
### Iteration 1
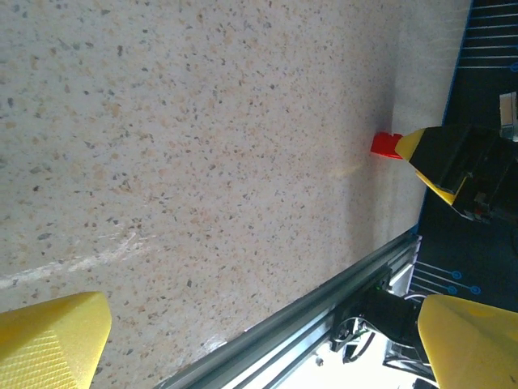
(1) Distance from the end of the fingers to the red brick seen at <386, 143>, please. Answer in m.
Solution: 0.320 m

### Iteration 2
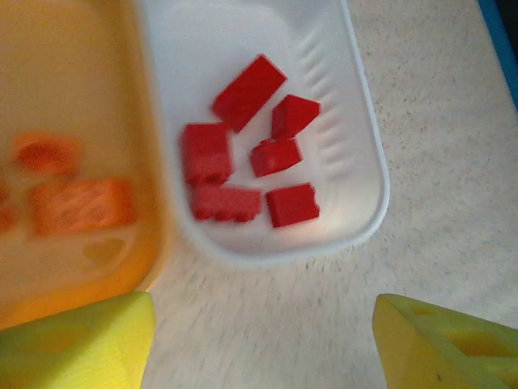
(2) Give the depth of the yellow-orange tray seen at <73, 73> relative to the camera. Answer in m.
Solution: 0.228 m
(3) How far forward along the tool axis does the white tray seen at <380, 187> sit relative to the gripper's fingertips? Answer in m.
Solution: 0.152 m
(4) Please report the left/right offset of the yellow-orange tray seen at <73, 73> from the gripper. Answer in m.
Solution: left 0.139 m

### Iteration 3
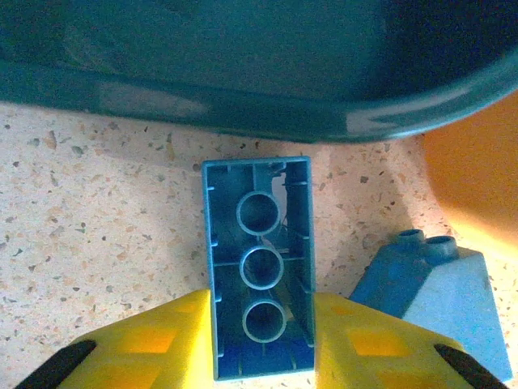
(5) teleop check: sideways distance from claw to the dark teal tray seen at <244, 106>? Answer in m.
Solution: left 0.003 m
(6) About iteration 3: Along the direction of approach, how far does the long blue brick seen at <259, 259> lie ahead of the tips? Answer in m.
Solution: 0.017 m
